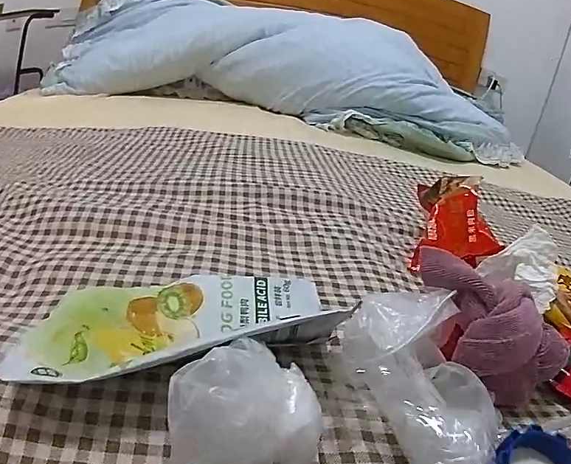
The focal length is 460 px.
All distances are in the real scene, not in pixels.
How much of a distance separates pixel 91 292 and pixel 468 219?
1.029 feet

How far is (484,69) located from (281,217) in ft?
6.294

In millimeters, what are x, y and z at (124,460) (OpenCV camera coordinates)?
(-71, 87, 162)

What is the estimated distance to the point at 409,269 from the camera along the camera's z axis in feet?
1.270

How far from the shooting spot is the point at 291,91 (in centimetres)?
116.1

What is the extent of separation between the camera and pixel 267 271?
340mm

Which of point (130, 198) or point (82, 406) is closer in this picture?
point (82, 406)

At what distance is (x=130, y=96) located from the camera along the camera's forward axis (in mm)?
1283

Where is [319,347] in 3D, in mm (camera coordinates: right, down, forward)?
(19, 65, 251)

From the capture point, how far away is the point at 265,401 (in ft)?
0.511

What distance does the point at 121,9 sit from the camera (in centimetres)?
146.0

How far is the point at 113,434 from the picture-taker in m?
0.174

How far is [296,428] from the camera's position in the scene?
0.156 meters

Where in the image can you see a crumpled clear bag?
(241, 417)

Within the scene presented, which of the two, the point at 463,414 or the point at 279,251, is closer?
the point at 463,414

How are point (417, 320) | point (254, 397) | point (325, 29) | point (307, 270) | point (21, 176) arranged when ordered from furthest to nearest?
1. point (325, 29)
2. point (21, 176)
3. point (307, 270)
4. point (417, 320)
5. point (254, 397)

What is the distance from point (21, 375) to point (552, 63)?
2462 mm

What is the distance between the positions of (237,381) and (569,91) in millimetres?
2271
